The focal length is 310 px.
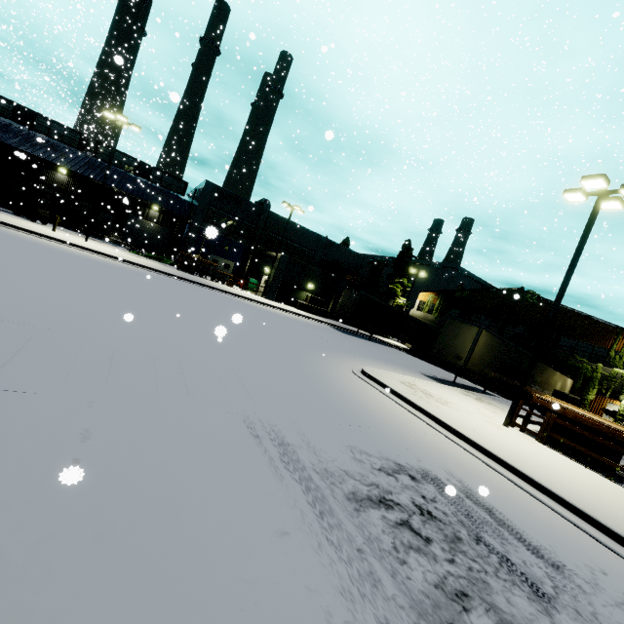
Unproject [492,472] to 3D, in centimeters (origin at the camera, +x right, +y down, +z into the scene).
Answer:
(455, 403, 784)

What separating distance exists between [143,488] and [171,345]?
18.2ft

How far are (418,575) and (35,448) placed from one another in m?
4.64

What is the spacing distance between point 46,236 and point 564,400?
1409 inches

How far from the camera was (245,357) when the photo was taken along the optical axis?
32.8 feet

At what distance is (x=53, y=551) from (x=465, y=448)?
9.12 meters

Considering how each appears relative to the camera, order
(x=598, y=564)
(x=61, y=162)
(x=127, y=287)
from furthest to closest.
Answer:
(x=61, y=162)
(x=127, y=287)
(x=598, y=564)

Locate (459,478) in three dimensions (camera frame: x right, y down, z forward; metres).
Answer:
(3.21, 3.62, 6.79)

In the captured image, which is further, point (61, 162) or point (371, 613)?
point (61, 162)

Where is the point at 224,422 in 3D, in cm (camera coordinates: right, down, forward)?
(-155, 196, 553)

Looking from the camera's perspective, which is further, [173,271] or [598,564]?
[173,271]

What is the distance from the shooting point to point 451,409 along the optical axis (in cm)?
1218

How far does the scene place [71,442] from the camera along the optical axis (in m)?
3.78

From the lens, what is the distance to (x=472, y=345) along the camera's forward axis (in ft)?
61.1

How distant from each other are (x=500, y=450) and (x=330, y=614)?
8.15 metres

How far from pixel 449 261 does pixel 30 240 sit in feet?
216

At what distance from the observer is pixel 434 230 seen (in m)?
72.0

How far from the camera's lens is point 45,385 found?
4723 millimetres

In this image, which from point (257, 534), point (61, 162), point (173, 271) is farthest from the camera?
point (61, 162)

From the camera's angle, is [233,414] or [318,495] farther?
[233,414]

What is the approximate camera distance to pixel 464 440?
9211 mm

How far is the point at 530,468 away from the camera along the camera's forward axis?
8375mm

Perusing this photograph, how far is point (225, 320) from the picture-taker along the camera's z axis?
14906mm
